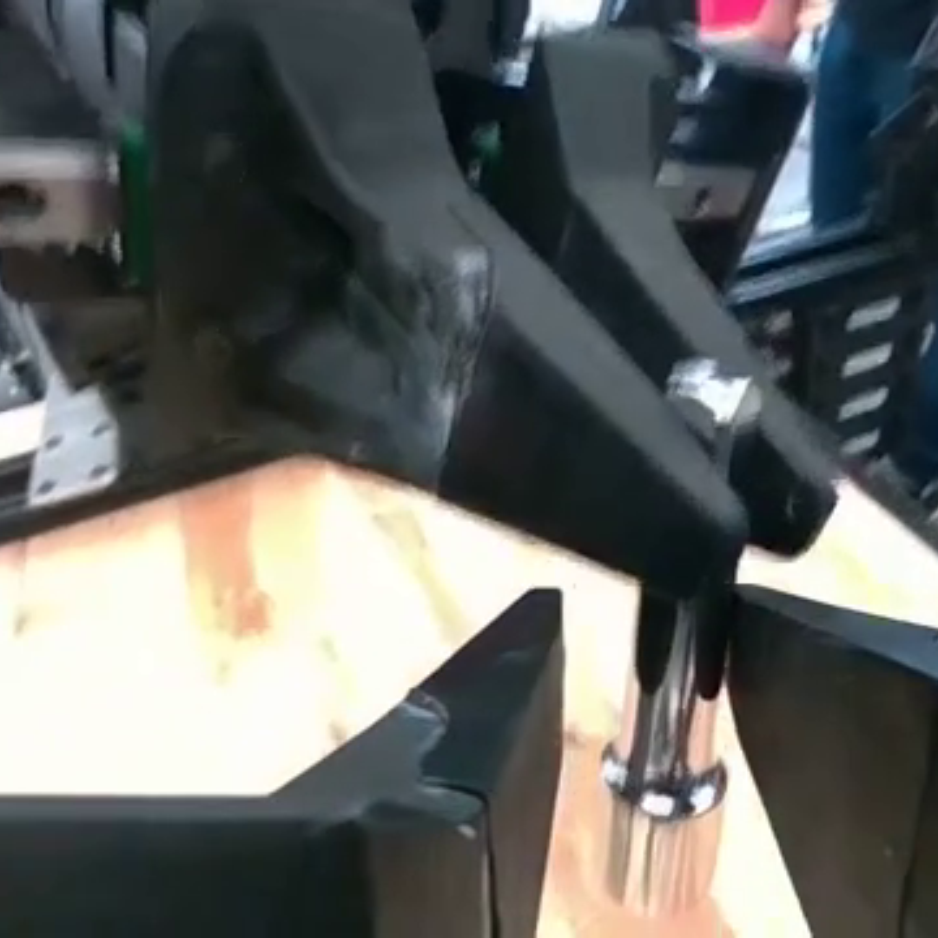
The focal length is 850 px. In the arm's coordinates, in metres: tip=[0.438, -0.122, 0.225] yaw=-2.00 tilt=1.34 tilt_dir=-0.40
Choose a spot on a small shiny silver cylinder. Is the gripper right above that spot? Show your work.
Small shiny silver cylinder: pixel (660, 769)
Where the gripper would land: (660, 624)
Error right in the image ≈ -0.002 m
Error up in the image ≈ -0.012 m
Image right, in the arm's axes = (cos(yaw), sin(yaw)) = (cos(-2.00), sin(-2.00)) = (-0.416, -0.909)
Image up, in the arm's axes = (-sin(yaw), cos(yaw)) = (0.909, -0.416)
Move = error right · image right + error up · image up = -0.002 · (-0.416, -0.909) + (-0.012) · (0.909, -0.416) = (-0.010, 0.007) m
New position = tip + move = (0.438, -0.122) + (-0.010, 0.007) = (0.428, -0.115) m
Distance to move = √((-0.010)² + 0.007²) = 0.012 m
Lined up (within 0.02 m)? 0.012 < 0.02, so yes
